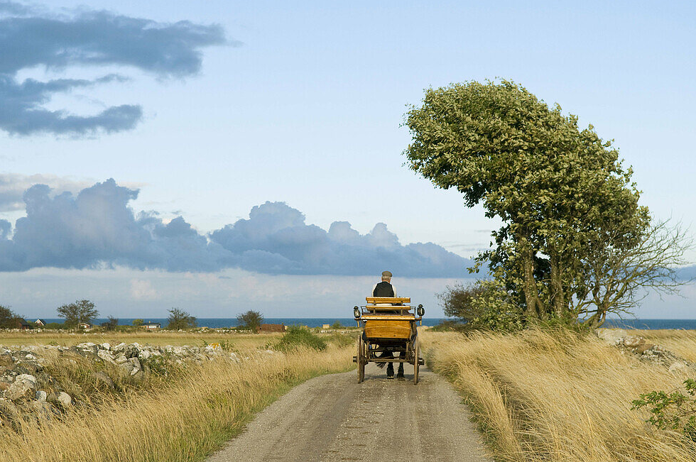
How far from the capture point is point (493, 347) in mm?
18529

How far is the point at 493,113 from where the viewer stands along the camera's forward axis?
80.4 ft

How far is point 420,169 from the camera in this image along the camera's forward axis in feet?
83.1

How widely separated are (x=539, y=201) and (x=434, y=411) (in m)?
12.0

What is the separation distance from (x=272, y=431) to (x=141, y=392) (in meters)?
11.6

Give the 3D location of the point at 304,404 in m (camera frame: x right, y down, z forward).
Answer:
(-1.03, 4.08, 14.26)

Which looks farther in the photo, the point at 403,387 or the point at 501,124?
the point at 501,124

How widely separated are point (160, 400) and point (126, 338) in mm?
53813

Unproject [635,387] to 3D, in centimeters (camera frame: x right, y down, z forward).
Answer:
(524, 284, 1109)

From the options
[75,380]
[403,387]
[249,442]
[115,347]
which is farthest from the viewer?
[115,347]

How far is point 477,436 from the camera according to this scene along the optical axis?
10949mm

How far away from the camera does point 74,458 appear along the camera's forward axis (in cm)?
878

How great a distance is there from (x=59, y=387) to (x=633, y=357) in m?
18.2

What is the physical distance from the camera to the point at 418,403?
46.4ft

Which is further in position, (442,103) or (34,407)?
(442,103)

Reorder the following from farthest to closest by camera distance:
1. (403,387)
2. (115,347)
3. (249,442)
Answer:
(115,347) → (403,387) → (249,442)

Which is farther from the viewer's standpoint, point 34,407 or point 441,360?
point 441,360

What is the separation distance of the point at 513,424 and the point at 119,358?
19593mm

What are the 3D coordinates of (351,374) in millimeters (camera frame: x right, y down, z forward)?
(137, 5067, 21413)

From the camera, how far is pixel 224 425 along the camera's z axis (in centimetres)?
1166

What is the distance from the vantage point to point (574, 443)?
27.2 ft

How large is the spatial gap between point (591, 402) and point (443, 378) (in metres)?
8.71

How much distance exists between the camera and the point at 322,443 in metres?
10.5
